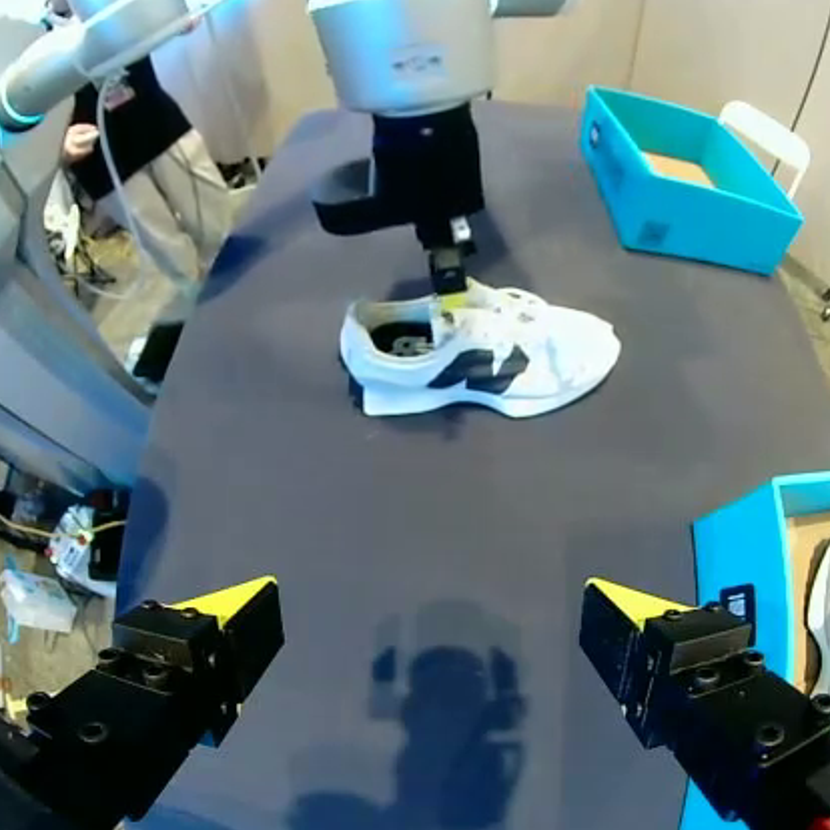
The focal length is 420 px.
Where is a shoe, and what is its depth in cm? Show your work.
Position in the image: (518, 355)
Edges: (481, 285), (481, 403)
Span in the image = 403 - 285 = 118 px
Physical span ~ 12.0 cm
Distance = focal length * physical span / span in the image = 420 * 12.0 / 118 = 42.7 cm
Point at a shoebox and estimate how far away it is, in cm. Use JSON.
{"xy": [688, 191], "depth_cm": 42.6}
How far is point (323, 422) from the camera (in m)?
0.45
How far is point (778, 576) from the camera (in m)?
0.23
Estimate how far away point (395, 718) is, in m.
0.32
